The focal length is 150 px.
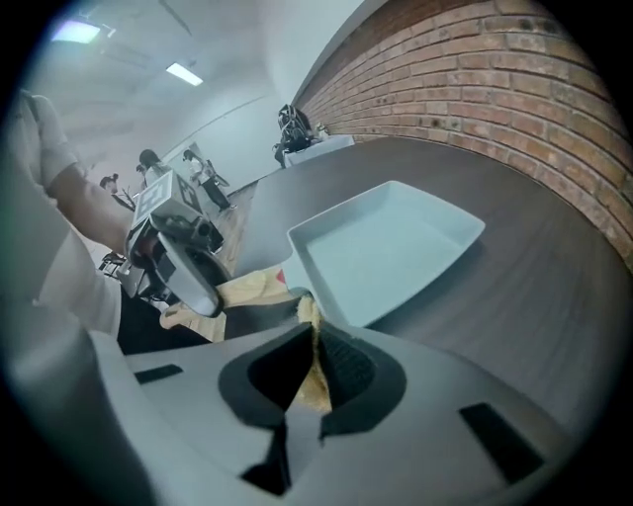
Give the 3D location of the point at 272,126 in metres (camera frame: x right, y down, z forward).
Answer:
(-0.988, -2.849, 2.864)

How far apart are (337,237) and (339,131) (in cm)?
150.3

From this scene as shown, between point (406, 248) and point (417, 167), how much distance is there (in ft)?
1.000

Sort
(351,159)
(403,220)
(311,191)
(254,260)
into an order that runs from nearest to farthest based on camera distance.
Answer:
1. (403,220)
2. (254,260)
3. (311,191)
4. (351,159)

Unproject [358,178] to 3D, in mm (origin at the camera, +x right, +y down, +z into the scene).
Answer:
(115, -184, 363)

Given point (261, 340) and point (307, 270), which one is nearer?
point (261, 340)

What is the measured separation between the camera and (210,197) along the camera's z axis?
2997 millimetres

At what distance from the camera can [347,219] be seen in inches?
9.25

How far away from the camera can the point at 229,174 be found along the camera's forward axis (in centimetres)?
335.6

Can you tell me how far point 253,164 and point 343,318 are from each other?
4176 millimetres

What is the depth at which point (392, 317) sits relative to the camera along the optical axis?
0.419 feet

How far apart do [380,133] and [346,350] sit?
1.098m

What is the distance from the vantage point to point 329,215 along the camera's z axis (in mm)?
223

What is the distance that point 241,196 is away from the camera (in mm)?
3347

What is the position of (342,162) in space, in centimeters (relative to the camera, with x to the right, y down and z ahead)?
(10.3, -31.6, 50.0)

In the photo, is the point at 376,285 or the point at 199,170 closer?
the point at 376,285

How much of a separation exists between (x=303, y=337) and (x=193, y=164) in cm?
451.4

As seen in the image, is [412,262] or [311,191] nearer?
[412,262]

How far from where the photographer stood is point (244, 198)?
10.324 feet

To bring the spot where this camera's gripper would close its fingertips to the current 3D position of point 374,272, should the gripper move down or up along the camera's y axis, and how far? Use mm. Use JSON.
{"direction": "up", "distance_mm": 25}

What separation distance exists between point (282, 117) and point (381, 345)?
1.650 m

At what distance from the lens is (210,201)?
9.766 feet

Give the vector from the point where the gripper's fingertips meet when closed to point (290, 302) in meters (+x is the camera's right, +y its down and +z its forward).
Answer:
(-0.023, 0.014, 0.070)

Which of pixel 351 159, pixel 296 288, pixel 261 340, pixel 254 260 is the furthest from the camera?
pixel 351 159

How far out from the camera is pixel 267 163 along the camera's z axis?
133.16 inches

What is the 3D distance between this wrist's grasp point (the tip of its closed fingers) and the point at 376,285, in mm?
90

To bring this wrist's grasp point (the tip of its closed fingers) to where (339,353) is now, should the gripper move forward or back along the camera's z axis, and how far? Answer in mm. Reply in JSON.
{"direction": "back", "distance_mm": 28}
